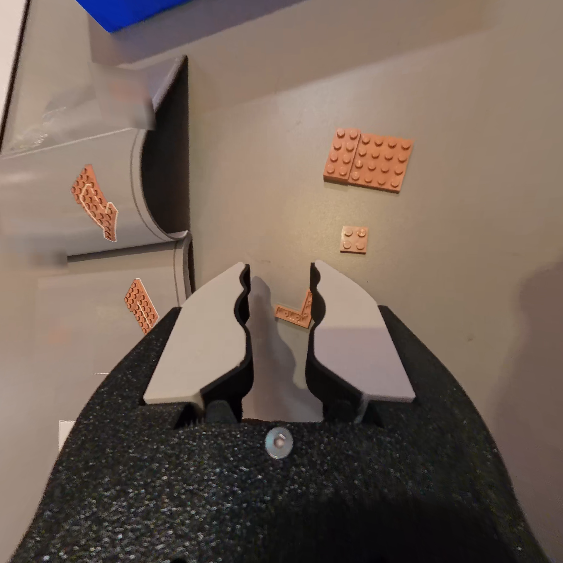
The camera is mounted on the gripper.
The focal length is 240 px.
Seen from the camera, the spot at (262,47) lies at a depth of 171 mm.
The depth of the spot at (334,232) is 155 mm.
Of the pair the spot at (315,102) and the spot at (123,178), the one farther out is the spot at (315,102).
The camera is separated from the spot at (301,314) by 153 mm.
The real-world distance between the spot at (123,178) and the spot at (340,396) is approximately 154 mm.
